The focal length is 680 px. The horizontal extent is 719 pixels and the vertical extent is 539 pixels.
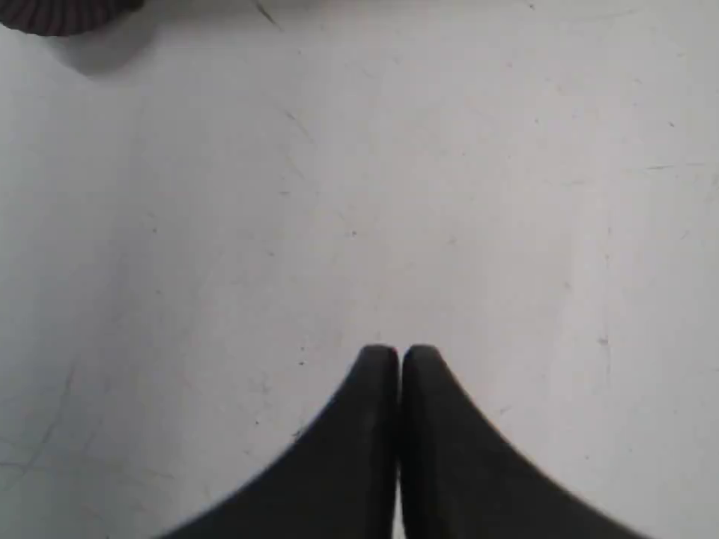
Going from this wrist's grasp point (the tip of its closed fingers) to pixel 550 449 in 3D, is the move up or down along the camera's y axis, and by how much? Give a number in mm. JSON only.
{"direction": "down", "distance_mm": 35}

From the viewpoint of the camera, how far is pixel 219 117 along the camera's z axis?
206 millimetres

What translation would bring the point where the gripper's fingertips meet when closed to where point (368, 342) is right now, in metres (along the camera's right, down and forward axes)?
(-0.004, 0.001, 0.093)

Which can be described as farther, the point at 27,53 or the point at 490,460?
the point at 27,53

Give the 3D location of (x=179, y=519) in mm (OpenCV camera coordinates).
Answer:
(-58, 81, 230)

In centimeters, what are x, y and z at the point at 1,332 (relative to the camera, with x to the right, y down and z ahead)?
(-11.2, 2.0, 22.3)

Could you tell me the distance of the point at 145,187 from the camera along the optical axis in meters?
0.212

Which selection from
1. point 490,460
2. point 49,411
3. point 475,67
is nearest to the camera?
point 490,460

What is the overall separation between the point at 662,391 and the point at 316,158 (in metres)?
0.131

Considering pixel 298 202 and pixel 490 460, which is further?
pixel 298 202

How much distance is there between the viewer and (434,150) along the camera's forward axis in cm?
20.3

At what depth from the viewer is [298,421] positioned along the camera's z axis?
221mm

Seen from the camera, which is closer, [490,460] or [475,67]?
[490,460]

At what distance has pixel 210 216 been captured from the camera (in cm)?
21.2

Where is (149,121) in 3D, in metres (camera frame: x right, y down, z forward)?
(-0.064, -0.045, 0.208)

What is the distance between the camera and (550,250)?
0.206 m

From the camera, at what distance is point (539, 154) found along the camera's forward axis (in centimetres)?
20.1

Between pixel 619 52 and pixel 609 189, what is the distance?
4.1cm

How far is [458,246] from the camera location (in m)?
0.208

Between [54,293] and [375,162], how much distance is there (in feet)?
0.357

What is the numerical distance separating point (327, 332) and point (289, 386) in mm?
22

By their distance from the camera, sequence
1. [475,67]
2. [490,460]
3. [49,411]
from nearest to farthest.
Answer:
[490,460] < [475,67] < [49,411]

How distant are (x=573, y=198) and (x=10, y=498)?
0.671 ft

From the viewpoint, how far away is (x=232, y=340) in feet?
0.716

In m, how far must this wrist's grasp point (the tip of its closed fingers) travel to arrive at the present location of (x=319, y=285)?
0.095

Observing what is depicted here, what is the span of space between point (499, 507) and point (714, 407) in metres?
0.177

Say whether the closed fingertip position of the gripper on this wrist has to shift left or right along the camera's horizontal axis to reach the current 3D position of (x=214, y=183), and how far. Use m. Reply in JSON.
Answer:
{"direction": "left", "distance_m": 0.051}
